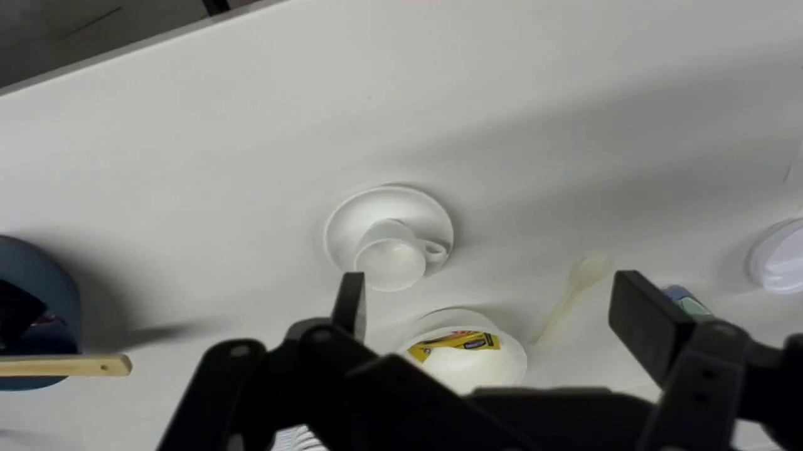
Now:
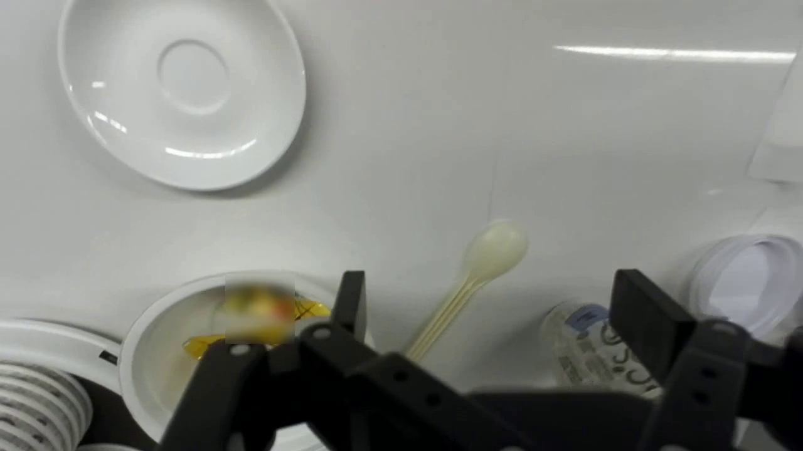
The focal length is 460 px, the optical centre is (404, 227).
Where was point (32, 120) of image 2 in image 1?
[310, 270]
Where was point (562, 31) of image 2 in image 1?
[613, 144]
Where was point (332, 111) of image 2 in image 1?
[469, 225]
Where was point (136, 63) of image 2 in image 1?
[359, 236]
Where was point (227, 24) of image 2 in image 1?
[403, 208]
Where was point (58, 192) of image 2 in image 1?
[327, 297]
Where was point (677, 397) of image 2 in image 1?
on the gripper
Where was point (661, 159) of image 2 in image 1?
[708, 192]
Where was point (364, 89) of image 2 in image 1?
[485, 210]
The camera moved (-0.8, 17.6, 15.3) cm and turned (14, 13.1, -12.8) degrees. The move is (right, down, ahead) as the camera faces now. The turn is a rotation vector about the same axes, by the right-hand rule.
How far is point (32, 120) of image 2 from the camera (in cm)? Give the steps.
Match in image 1: (310, 270)
Lens distortion: small
With the camera's turn undone = (310, 270) rotated by (-14, -13.1, 12.8) degrees = (163, 358)
Disparity in y = 358 - 120 = 238 px
Pixels from centre = 358 - 227 = 131 px
Depth = (focal length * move down - pixels from centre * move ahead) / disparity = (460 * 17.6 - 131 * 15.3) / 238 = (8096 - 2004.3) / 238 = 6091.7 / 238 = 25.6 cm
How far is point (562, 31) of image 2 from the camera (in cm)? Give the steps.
Match in image 1: (613, 144)
Lens distortion: small
With the camera's turn undone = (613, 144) rotated by (-14, -13.1, 12.8) degrees = (496, 292)
Disparity in y = 292 - 31 = 261 px
Pixels from centre = 292 - 227 = 65 px
Depth = (focal length * move down - pixels from centre * move ahead) / disparity = (460 * 17.6 - 65 * 15.3) / 261 = (8096 - 994.5) / 261 = 7101.5 / 261 = 27.2 cm
